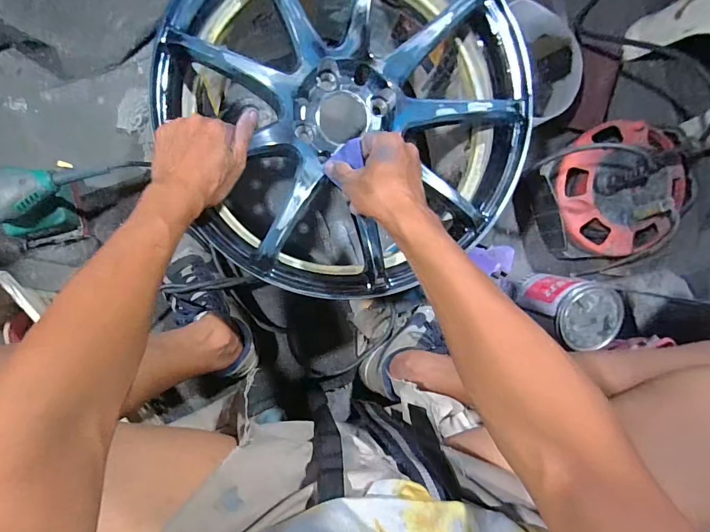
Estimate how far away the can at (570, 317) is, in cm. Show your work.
Opposite edges: (515, 301), (625, 317)
Physical span ~ 17.8 cm
Apparent span = sqrt((625 - 515)**2 + (317 - 301)**2) = 111 px
Focal length ~ 390 px
Depth = focal length * physical span / apparent span = 390 * 17.8 / 111 = 62.5 cm
